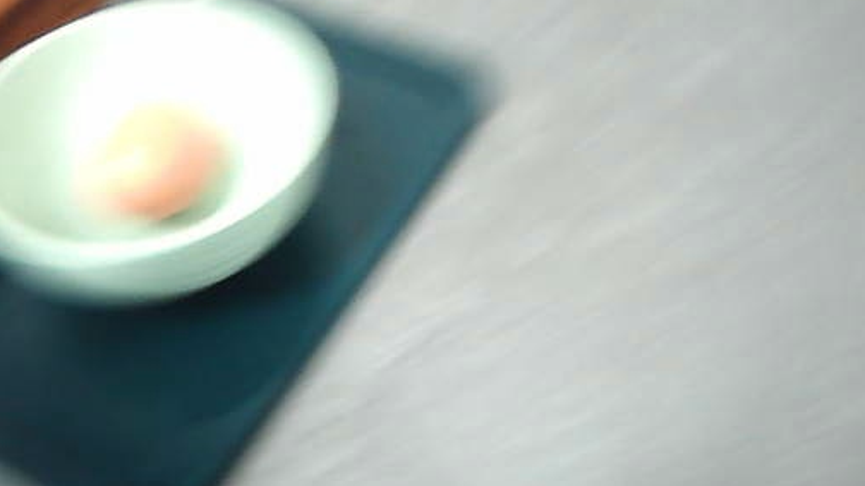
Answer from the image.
To grasp the egg, what opening width is needed (inches)?

2.1 inches

Can you measure the green bowl at (x=222, y=55) to the egg at (x=158, y=160) (inches)?

2.1 inches

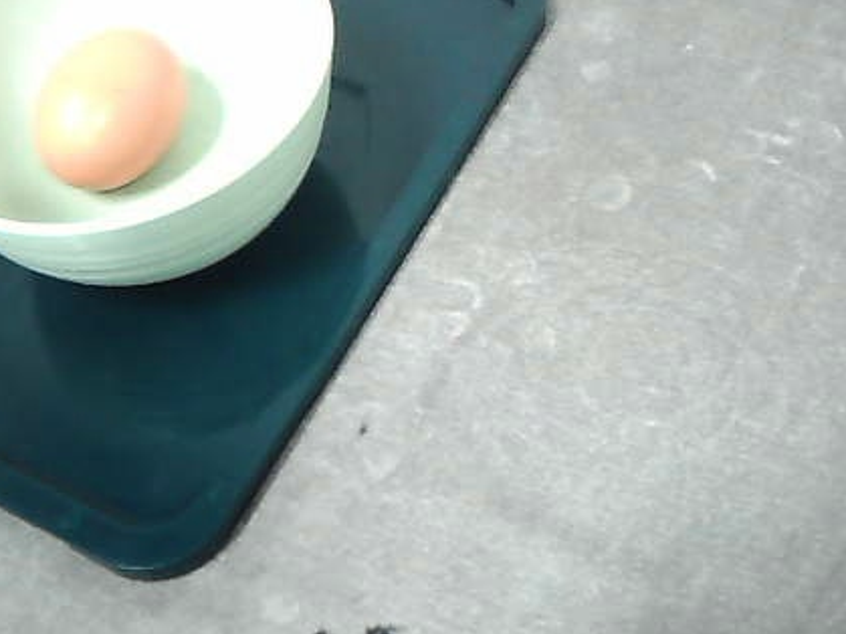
Can you measure the tray at (x=122, y=418) to the egg at (x=114, y=99) (inches)?

4.1 inches

